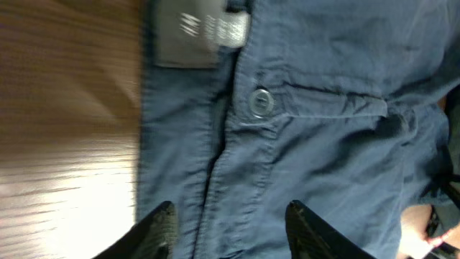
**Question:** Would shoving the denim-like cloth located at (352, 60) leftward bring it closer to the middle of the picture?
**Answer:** yes

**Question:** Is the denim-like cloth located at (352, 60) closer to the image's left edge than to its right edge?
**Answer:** no

